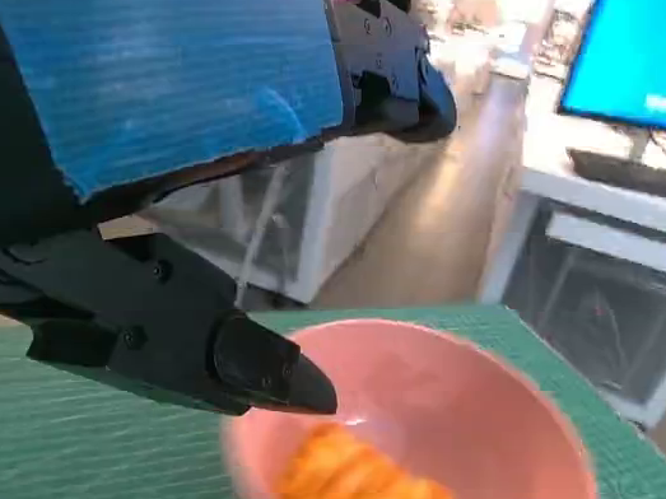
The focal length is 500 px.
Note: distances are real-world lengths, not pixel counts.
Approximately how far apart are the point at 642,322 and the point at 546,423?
107.2cm

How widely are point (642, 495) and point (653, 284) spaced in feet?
3.05

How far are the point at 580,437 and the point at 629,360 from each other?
3.205 feet

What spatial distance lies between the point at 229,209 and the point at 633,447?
968 millimetres

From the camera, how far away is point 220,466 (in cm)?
33.2

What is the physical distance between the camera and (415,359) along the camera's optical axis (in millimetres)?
348

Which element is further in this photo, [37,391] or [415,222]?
[415,222]

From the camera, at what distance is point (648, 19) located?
958 mm

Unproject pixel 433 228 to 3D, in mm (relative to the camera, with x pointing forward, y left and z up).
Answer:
(2217, -450, 92)

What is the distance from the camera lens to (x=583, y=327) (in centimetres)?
122.9

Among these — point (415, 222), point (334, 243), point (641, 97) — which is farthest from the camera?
point (415, 222)

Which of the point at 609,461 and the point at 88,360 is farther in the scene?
the point at 609,461

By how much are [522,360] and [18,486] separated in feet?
1.41

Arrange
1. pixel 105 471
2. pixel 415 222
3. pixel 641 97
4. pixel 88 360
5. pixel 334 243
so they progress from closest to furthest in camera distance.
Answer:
pixel 88 360, pixel 105 471, pixel 641 97, pixel 334 243, pixel 415 222

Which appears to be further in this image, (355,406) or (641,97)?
(641,97)

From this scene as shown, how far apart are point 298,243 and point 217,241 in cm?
24.0

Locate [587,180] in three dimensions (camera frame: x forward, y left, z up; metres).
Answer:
(0.993, -0.517, 0.141)

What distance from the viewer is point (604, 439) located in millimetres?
413

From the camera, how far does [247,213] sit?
4.044ft

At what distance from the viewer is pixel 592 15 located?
3.164 ft

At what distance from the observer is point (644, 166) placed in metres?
1.15

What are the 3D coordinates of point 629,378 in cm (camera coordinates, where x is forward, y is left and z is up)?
(123.7, -76.8, -33.4)

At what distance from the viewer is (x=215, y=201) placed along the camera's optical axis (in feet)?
3.90
